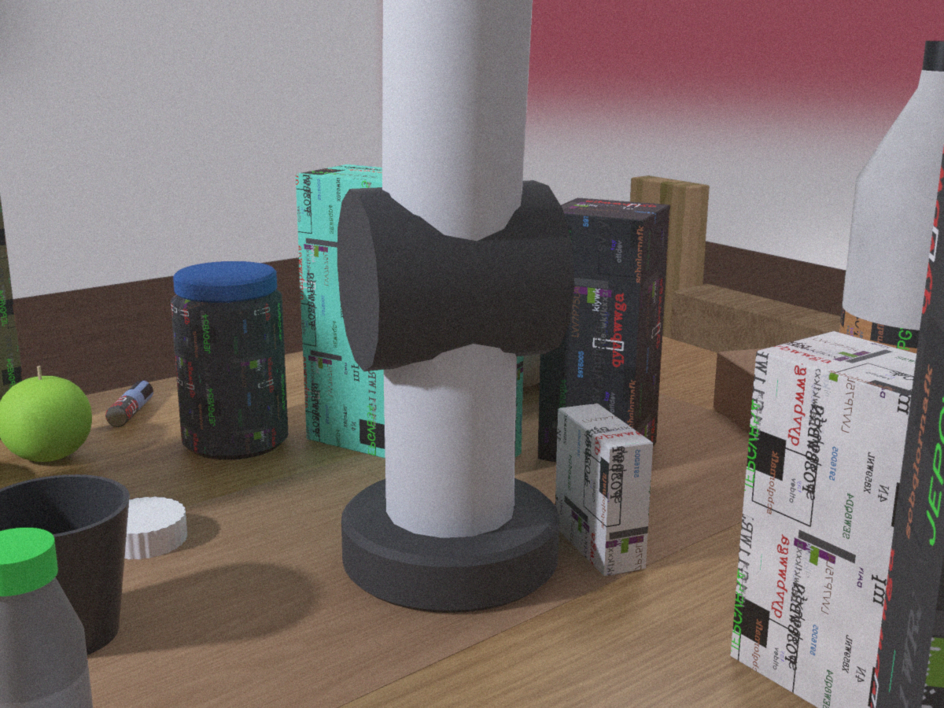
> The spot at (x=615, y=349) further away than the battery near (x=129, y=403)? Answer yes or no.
no
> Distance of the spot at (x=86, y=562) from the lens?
56.4 centimeters
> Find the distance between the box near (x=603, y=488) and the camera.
65.7 centimeters
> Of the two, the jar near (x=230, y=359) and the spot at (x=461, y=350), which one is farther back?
the jar near (x=230, y=359)
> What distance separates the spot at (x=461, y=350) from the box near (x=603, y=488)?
12.6 centimeters
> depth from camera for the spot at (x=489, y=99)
56.3 centimeters
